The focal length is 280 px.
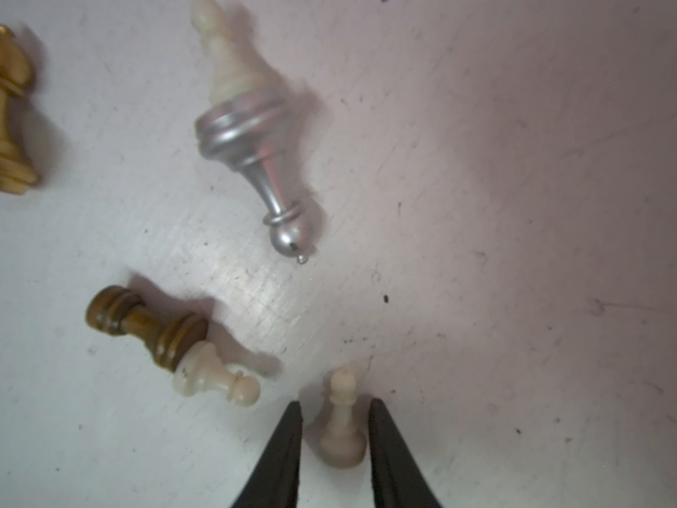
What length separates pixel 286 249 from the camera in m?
0.080

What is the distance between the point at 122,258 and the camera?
0.092m

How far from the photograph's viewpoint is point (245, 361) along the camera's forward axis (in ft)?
0.319

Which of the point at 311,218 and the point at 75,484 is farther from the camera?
the point at 75,484

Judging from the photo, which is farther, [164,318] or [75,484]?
[75,484]

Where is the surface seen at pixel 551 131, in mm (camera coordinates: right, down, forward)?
(61, -33, 81)

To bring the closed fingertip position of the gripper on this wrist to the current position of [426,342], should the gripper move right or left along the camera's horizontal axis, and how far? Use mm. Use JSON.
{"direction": "right", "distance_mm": 29}

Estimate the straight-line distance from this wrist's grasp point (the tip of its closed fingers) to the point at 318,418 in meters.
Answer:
0.009

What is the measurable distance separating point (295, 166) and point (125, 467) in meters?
0.121

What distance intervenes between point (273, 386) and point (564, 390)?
3.83 inches

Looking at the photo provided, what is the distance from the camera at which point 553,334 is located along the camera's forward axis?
0.091m

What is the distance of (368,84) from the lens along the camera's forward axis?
0.081m

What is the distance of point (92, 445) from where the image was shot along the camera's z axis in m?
0.105

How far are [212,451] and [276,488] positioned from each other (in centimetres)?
5.7

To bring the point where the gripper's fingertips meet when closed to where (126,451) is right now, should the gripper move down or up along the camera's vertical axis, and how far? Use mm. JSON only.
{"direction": "down", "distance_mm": 18}

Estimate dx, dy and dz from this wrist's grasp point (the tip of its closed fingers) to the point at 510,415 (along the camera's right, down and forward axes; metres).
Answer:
(0.058, 0.001, 0.001)

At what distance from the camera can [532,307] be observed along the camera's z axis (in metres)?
0.090

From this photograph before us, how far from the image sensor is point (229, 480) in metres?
0.106

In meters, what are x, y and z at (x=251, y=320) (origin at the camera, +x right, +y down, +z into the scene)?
(-0.029, 0.020, 0.095)

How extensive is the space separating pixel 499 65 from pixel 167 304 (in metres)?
0.121

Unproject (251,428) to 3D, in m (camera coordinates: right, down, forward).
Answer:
(-0.031, 0.058, 0.102)

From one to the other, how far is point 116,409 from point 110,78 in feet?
0.337

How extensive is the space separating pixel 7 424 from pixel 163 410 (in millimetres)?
61

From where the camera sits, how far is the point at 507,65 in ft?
0.260
